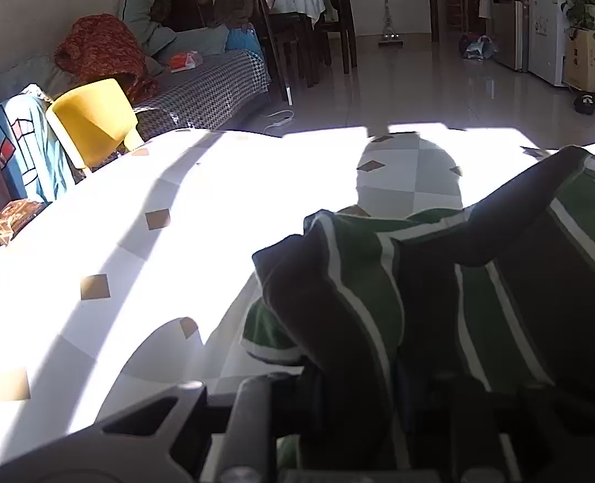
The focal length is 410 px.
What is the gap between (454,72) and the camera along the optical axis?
2.790 metres

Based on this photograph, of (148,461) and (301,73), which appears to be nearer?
(148,461)

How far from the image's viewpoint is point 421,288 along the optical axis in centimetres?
16.4

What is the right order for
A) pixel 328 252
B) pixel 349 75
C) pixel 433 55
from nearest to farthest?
pixel 328 252
pixel 349 75
pixel 433 55

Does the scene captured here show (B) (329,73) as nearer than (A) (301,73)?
No

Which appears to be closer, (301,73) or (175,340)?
(175,340)

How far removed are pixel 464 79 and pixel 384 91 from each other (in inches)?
26.26

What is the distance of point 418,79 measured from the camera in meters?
2.637

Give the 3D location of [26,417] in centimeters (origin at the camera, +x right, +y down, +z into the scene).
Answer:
(-30.1, 17.9, 33.8)

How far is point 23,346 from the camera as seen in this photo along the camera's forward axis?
401 millimetres

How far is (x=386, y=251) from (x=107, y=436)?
0.407 feet

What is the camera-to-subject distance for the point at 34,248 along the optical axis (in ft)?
1.744

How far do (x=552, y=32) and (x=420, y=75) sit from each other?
1.052 meters

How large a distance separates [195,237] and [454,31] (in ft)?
15.007

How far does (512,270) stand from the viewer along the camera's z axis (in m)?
0.168

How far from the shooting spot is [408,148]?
30.61 inches

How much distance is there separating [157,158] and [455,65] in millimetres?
2992

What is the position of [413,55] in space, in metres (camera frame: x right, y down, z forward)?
(1.051, -1.803, 3.531)

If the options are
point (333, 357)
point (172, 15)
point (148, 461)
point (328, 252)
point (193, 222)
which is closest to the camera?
point (148, 461)

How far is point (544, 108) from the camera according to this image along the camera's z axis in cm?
182.2

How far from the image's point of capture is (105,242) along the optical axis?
589mm

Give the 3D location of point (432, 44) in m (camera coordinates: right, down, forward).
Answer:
(1.394, -2.186, 3.943)

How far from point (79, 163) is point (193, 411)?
31.69 inches
